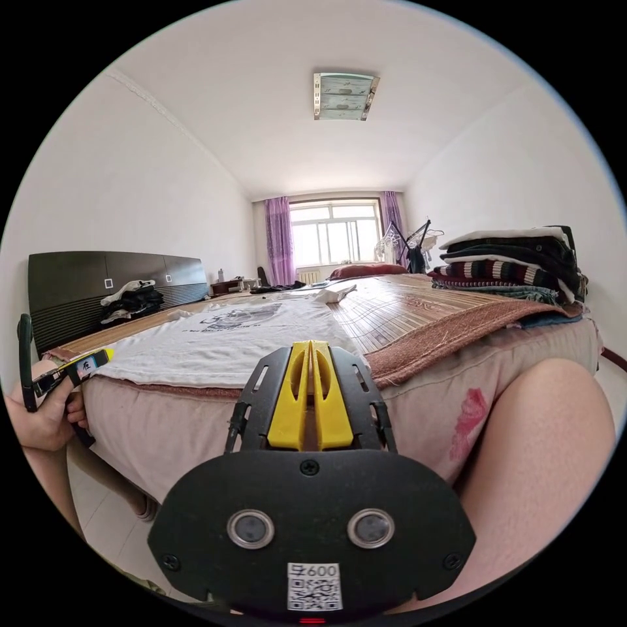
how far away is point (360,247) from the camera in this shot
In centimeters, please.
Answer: 471.3 cm
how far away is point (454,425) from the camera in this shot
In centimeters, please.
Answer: 10.9 cm
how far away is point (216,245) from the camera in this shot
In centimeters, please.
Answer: 279.6 cm
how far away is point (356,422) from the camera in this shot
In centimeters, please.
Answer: 6.4 cm
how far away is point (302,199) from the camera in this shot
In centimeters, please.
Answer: 429.4 cm
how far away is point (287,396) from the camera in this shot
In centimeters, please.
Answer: 7.7 cm
